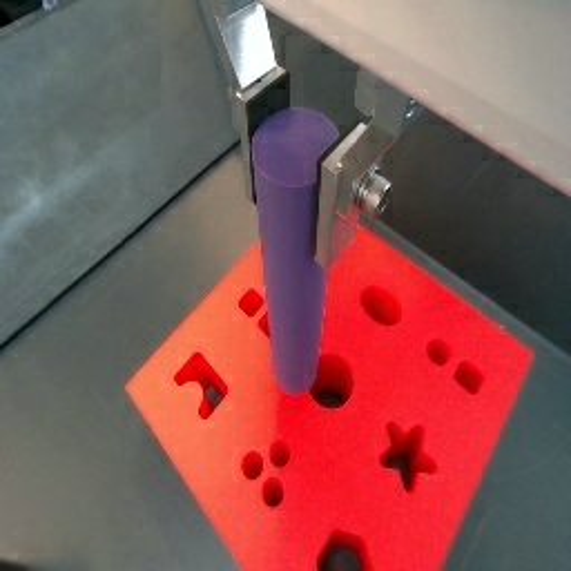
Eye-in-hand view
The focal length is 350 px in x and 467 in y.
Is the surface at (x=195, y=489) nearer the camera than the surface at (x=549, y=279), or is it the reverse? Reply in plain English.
Looking at the surface at (x=195, y=489) and the surface at (x=549, y=279), the camera sits closer to the surface at (x=195, y=489).
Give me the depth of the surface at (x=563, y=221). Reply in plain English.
The surface at (x=563, y=221) is at a depth of 276 mm.
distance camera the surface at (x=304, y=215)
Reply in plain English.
The surface at (x=304, y=215) is at a depth of 122 mm.
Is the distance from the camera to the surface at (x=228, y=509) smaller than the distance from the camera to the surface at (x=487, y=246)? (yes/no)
yes
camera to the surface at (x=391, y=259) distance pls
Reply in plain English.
By my estimate, the surface at (x=391, y=259) is 314 mm from the camera.
